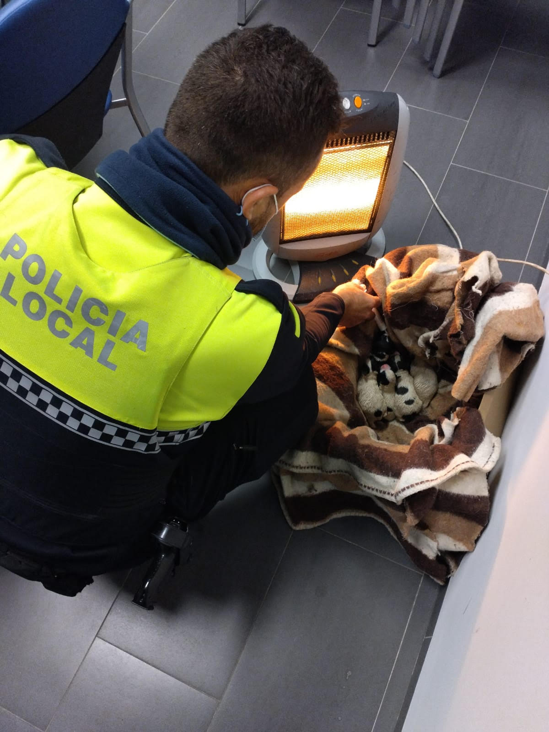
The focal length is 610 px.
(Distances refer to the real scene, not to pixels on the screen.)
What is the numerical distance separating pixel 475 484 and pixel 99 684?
0.90 metres

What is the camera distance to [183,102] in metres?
0.81

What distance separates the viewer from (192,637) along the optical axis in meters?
1.33

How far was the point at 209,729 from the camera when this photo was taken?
1242 mm

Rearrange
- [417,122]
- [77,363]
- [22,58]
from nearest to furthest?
[77,363]
[22,58]
[417,122]

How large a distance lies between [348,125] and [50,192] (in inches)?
26.2

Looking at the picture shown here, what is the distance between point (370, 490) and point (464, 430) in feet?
0.80

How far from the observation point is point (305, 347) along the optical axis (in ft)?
3.55

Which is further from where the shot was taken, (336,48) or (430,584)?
(336,48)

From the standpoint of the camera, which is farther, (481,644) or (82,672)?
(82,672)

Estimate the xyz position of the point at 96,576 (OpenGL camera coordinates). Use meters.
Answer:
(-0.40, -0.47, -1.34)

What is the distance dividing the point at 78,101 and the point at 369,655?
4.53 feet

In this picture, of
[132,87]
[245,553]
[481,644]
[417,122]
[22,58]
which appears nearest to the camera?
[481,644]

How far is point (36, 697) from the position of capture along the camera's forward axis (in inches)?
50.1

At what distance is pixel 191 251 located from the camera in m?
0.81

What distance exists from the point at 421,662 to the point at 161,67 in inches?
81.9

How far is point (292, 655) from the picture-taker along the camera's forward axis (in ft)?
4.28

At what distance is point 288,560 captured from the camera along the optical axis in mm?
1399

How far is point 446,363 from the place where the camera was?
144 centimetres

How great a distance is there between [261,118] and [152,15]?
193 centimetres

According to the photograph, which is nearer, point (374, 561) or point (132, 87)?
point (374, 561)

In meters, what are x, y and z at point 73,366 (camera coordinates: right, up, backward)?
(-0.26, 0.00, -0.79)

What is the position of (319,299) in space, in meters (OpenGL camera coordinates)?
(0.09, 0.14, -1.26)
